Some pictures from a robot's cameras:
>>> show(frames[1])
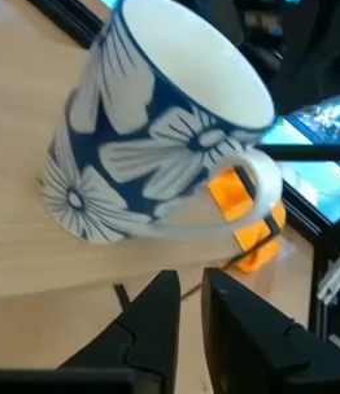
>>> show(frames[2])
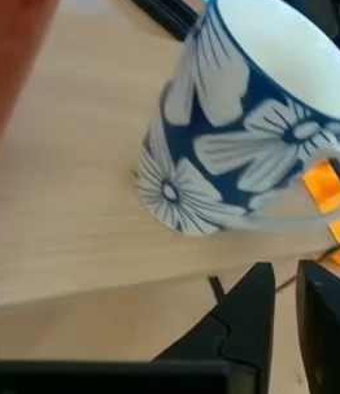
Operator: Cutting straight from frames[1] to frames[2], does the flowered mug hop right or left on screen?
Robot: right
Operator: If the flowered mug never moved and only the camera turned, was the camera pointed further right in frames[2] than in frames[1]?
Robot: no
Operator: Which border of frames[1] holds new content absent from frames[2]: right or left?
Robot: right
